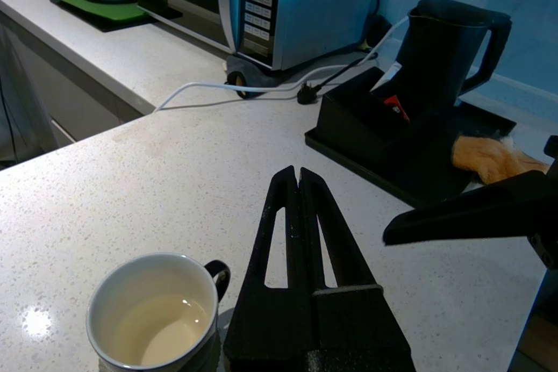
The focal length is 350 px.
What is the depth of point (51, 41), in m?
0.828
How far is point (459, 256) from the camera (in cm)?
43.8
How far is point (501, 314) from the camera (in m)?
0.384
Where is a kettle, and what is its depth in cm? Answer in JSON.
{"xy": [438, 49], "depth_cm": 55.9}
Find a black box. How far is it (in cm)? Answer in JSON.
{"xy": [357, 119], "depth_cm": 49.4}
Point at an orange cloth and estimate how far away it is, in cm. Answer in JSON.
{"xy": [486, 159], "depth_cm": 53.8}
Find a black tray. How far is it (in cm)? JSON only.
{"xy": [406, 178], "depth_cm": 52.8}
